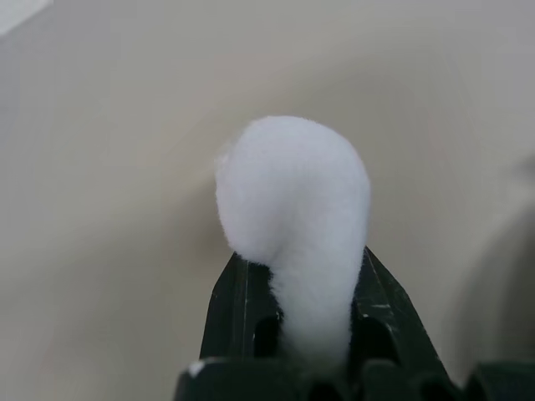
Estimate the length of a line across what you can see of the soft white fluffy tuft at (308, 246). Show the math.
Real span ~ 2.8 cm
Edges: (226, 237), (362, 252)
Span in pixels = sqrt((362 - 226)**2 + (252 - 237)**2) = 137 px
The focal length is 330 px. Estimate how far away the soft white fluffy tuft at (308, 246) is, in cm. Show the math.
Depth = focal length * real span / span in pixels = 330 * 2.8 / 137 = 6.7 cm
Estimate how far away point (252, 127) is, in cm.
7.7
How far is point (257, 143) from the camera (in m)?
0.066
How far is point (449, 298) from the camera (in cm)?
9.2
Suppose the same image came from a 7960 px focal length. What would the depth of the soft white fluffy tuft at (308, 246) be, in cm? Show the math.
Depth = focal length * real span / span in pixels = 7960 * 2.8 / 137 = 162.7 cm
